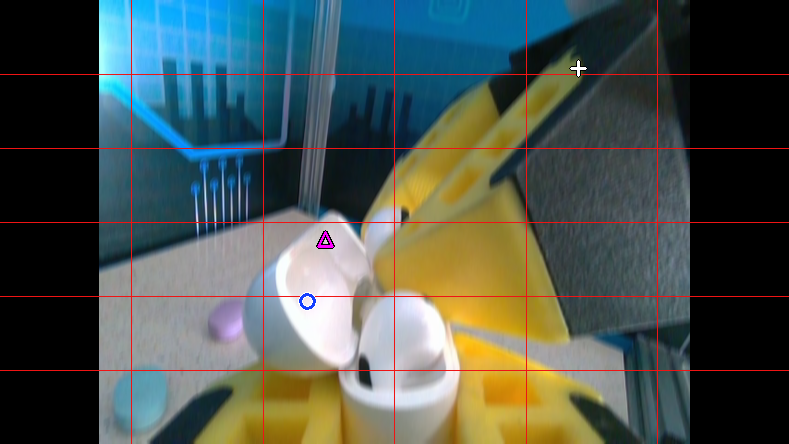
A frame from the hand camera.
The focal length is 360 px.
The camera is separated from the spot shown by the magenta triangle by 0.082 metres.
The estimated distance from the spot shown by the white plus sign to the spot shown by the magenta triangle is 0.062 metres.
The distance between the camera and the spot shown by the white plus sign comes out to 0.067 metres.
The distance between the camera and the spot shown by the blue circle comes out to 0.060 metres.
